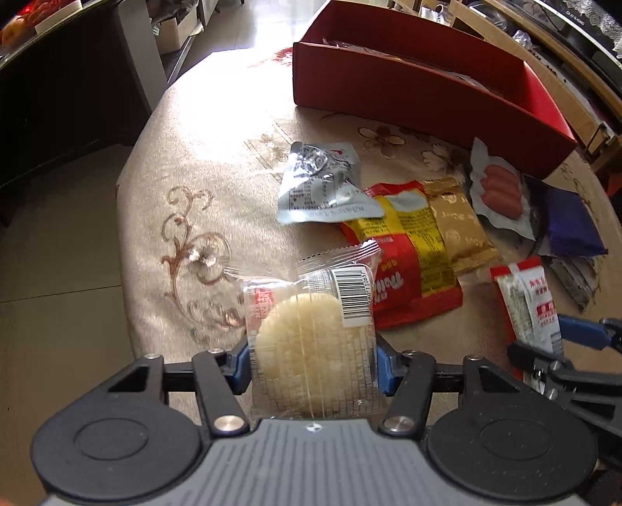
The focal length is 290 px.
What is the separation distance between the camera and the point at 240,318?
0.538 ft

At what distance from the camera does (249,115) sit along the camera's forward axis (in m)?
0.226

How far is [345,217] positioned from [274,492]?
0.482 feet

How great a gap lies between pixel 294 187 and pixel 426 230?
3.45 inches

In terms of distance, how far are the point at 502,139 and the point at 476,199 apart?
0.245 ft

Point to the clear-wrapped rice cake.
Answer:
(311, 346)

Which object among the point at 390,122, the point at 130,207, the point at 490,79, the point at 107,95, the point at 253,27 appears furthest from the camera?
the point at 253,27

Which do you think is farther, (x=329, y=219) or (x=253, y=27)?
(x=253, y=27)

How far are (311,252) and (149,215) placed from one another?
0.404 feet

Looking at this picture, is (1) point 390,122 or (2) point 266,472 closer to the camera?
(2) point 266,472

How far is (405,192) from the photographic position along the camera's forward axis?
185 millimetres

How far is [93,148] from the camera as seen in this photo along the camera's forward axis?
0.395m

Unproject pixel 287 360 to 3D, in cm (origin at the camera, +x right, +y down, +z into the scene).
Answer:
(-1.1, 3.7, 11.4)

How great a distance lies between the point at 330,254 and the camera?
141 millimetres

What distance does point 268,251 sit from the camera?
0.180 metres

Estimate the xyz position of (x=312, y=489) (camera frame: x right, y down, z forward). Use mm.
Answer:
(0, 39, 40)

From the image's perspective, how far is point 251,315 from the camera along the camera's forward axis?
0.125m

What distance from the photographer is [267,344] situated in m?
0.117
